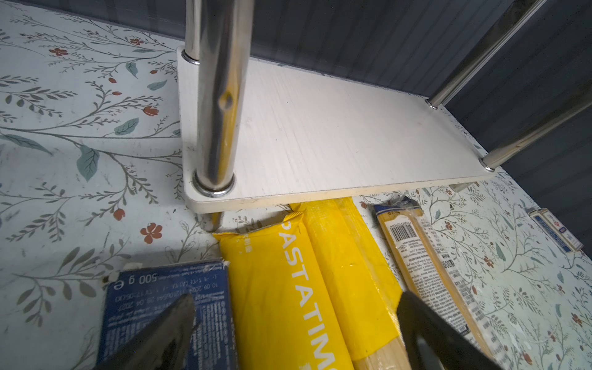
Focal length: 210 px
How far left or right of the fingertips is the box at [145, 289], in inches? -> 3.7 in left, more or less.
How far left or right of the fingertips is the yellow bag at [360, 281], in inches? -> 2.4 in right, more or less.
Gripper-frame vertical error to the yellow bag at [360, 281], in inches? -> Shift 3.1 in down.
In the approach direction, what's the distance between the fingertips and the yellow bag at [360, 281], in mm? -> Around 74 mm forward.
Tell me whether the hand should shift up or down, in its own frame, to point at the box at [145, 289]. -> Move the gripper down.
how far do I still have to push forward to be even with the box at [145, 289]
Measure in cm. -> About 2.6 cm along the axis.
